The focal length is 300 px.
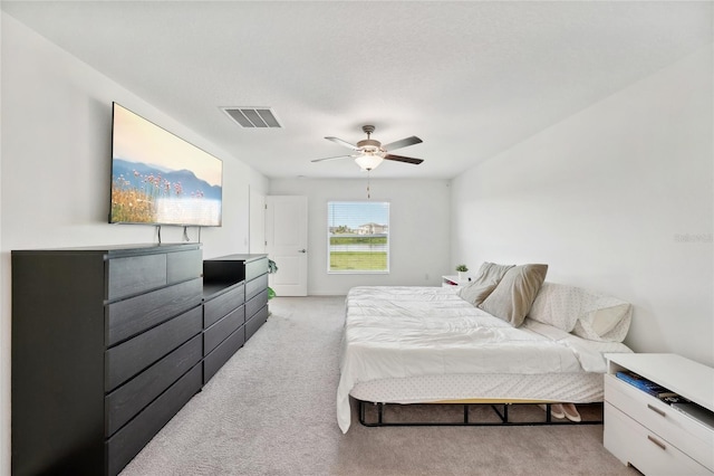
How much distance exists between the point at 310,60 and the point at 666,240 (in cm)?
262

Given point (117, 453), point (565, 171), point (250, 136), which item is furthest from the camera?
point (250, 136)

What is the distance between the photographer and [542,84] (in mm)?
2230

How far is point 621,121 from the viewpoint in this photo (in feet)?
7.66

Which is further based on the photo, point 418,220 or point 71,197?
point 418,220

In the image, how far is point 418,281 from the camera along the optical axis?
20.8ft

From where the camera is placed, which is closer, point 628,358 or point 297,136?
point 628,358

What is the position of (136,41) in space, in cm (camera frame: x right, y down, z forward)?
(-129, -115, 177)

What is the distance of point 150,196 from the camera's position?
96.1 inches

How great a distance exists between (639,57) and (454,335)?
217 cm

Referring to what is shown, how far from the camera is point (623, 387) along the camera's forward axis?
1.76 metres

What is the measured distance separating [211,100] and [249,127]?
656 mm

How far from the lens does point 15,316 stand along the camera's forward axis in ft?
5.17

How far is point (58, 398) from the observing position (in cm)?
158

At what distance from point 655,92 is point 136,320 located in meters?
3.68

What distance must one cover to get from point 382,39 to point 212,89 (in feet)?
4.67

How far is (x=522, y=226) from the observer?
3615 millimetres

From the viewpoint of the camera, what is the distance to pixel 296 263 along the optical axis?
20.0 feet

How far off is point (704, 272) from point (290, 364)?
3168 millimetres

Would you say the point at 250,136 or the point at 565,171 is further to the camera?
the point at 250,136

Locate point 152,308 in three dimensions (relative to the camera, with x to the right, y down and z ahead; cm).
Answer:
(-129, 45, 190)

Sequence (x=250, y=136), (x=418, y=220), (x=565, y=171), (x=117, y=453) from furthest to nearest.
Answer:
(x=418, y=220) → (x=250, y=136) → (x=565, y=171) → (x=117, y=453)

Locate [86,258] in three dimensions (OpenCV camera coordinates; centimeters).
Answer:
(-141, 11, 157)
